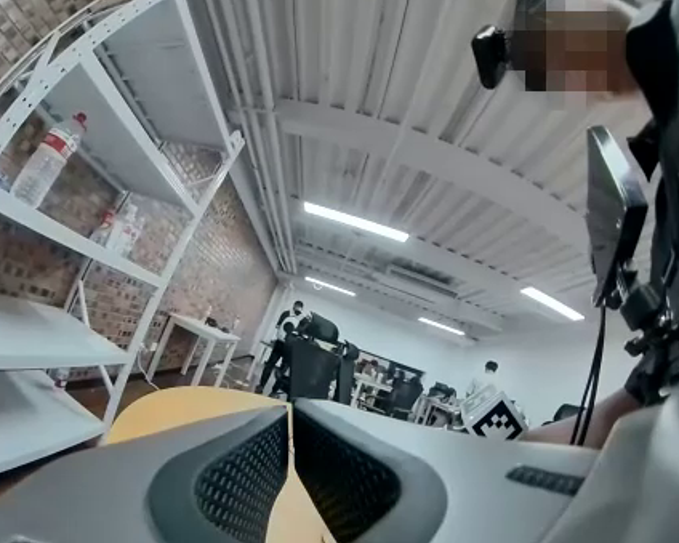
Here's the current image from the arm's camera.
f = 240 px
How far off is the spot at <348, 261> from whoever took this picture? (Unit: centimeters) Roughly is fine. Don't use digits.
Four hundred forty-eight centimetres

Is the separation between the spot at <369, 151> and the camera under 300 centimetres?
Yes

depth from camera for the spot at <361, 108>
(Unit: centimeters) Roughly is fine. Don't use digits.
One hundred eighty-seven centimetres

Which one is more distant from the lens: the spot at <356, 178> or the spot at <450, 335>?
The spot at <450, 335>

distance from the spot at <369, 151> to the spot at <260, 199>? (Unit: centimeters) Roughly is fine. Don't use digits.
One hundred sixty-seven centimetres

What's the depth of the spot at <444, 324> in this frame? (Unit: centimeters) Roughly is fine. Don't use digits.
Four hundred fifty-one centimetres

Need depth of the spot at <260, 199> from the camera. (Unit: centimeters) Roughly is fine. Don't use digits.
Three hundred one centimetres

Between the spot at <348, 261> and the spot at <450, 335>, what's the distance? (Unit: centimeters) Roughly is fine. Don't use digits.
Two hundred forty-six centimetres

